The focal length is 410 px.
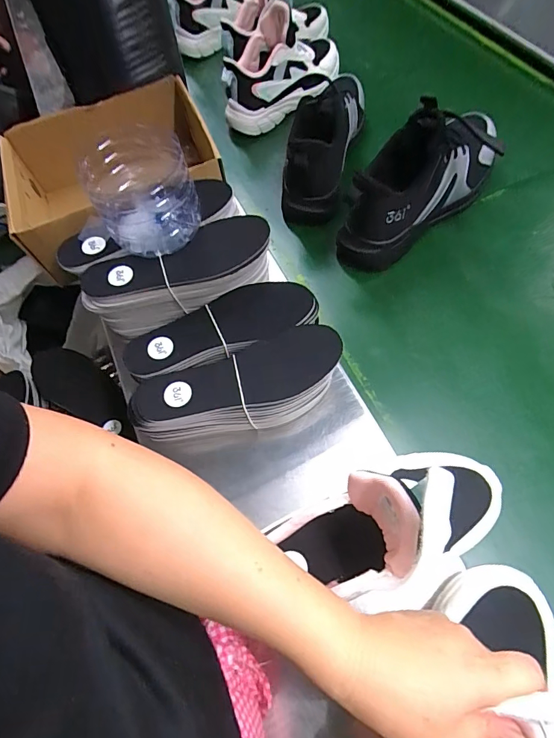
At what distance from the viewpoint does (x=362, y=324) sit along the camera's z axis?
52.9 centimetres

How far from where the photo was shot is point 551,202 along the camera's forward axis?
0.581 metres

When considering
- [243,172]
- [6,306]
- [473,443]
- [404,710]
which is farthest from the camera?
[6,306]

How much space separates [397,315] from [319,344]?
15.5 centimetres

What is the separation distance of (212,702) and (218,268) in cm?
35.9

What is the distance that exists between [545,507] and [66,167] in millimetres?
725

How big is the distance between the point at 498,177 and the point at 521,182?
39 millimetres

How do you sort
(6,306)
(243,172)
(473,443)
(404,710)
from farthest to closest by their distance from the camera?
(6,306)
(243,172)
(473,443)
(404,710)

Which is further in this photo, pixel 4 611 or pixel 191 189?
pixel 191 189

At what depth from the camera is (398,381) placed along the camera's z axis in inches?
19.04

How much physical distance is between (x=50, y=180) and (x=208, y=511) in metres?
0.596

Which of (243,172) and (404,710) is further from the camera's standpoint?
(243,172)

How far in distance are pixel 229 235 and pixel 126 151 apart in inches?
5.28

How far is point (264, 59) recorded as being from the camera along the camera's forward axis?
2.075 ft

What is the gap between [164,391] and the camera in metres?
0.410

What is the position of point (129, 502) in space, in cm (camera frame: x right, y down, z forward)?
(-7.8, 7.1, 22.0)

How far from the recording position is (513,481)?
0.416m

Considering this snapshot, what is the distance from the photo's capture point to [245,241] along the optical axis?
0.445 m

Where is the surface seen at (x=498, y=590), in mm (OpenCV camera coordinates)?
(166, 166, 310)

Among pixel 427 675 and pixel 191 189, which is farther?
pixel 191 189

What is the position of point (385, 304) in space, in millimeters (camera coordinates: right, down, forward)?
(140, -83, 532)

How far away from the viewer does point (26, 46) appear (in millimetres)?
1004

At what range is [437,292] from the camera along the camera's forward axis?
0.523 metres
